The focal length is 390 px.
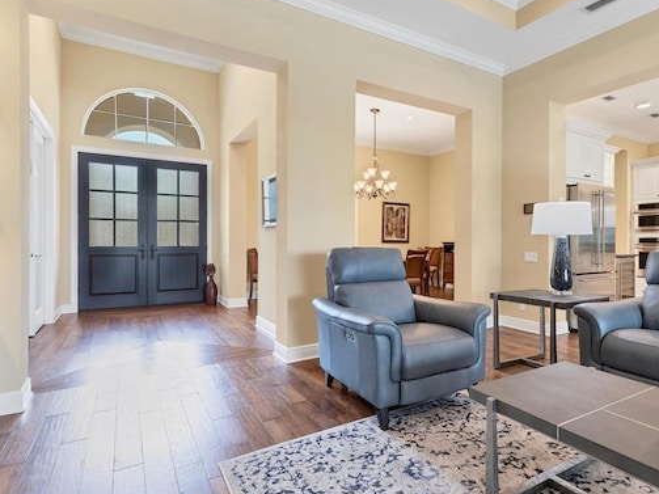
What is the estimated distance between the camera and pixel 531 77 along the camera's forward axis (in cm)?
450

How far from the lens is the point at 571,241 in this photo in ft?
14.5

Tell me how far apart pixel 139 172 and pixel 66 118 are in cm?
115

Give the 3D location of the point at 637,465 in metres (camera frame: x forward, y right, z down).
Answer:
(1.05, 0.89, 0.63)

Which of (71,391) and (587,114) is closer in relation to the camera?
(71,391)

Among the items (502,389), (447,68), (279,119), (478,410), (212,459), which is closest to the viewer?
(502,389)

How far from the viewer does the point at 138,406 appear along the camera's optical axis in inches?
99.9

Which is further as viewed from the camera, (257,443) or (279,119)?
(279,119)

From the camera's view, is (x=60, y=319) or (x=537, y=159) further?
(x=60, y=319)

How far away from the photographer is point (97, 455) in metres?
1.96

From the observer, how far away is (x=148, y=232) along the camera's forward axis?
6396 millimetres

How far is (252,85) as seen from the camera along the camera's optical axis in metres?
5.23

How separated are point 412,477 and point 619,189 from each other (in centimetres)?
794

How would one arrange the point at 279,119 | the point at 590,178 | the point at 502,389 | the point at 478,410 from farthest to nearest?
the point at 590,178 > the point at 279,119 > the point at 478,410 > the point at 502,389

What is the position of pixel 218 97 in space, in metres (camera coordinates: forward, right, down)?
(6.85, -1.91, -2.57)

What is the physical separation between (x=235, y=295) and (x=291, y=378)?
352 centimetres

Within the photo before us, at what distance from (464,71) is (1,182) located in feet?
14.6

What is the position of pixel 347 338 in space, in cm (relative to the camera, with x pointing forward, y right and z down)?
(244, 12, 59)

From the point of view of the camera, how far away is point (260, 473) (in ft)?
5.80

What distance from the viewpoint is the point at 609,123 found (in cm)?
652

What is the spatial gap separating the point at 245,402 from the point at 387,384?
3.36ft

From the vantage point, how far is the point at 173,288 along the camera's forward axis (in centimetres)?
655

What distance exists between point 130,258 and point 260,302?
2722 millimetres
